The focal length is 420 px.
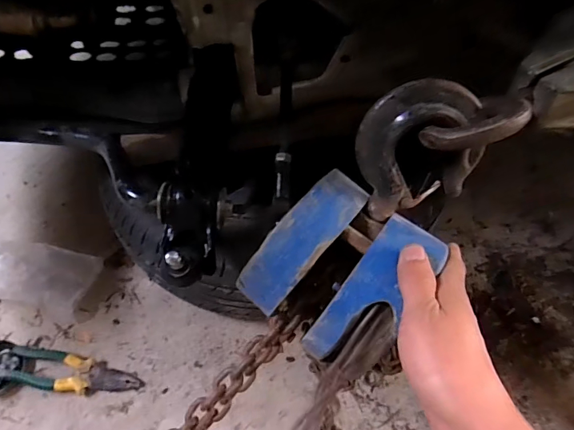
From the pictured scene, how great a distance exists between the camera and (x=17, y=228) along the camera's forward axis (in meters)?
0.796

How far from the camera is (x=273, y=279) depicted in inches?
12.74

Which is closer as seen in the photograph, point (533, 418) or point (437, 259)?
point (437, 259)

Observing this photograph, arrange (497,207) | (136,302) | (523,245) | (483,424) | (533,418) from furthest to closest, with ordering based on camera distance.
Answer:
(497,207) → (523,245) → (136,302) → (533,418) → (483,424)

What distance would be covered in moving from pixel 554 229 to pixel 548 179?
0.139m

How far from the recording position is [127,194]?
47.0cm

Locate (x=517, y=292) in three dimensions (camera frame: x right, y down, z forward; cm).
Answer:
(37.5, 12.7, 69.9)

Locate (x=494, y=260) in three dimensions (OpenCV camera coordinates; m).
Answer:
(0.357, 0.079, 0.738)

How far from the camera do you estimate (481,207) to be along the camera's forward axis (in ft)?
2.886

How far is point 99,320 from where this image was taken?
2.212 feet

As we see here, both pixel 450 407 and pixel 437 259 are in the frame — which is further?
pixel 437 259

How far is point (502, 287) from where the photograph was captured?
0.709 metres

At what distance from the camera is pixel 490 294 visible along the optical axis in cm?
70.0

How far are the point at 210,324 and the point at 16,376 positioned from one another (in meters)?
0.293

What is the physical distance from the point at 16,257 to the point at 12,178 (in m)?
0.242

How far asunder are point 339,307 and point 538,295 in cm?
53.8

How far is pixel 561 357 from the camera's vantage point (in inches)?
25.22

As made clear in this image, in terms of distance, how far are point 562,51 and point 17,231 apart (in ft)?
2.880

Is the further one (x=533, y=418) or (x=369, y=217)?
(x=533, y=418)

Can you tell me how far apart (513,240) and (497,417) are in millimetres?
622

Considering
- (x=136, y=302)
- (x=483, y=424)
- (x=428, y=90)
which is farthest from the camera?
(x=136, y=302)

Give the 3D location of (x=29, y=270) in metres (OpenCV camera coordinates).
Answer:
(-0.461, 0.098, 0.733)

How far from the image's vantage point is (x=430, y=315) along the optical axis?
267 millimetres
